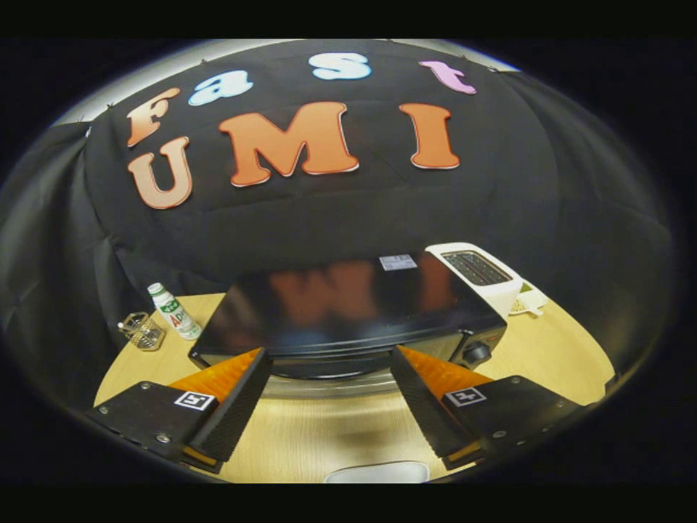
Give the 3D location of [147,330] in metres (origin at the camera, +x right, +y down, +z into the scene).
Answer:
(-0.549, 0.214, 0.449)

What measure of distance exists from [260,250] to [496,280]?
0.66 meters

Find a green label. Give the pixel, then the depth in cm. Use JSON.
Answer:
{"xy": [176, 311], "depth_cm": 44.2}

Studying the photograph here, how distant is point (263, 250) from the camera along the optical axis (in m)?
0.73

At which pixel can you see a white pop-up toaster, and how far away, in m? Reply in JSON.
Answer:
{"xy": [481, 273], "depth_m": 0.382}

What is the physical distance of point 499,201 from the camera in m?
0.70

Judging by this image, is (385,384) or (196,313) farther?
(196,313)

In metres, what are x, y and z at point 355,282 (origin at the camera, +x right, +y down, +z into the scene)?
(0.010, 0.034, 0.331)

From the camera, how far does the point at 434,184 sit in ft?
2.17

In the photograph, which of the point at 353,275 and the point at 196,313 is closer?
the point at 353,275

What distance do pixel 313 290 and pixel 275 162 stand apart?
1.577ft

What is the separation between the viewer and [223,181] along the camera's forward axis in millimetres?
611

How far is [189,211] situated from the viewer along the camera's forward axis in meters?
0.64

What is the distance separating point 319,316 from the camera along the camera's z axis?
25.9cm

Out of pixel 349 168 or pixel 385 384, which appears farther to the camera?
pixel 349 168

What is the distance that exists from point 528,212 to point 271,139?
952mm

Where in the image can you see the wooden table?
(555, 348)

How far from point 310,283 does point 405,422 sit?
275 millimetres

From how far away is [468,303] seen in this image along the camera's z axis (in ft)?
0.81

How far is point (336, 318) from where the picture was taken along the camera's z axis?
0.25 m
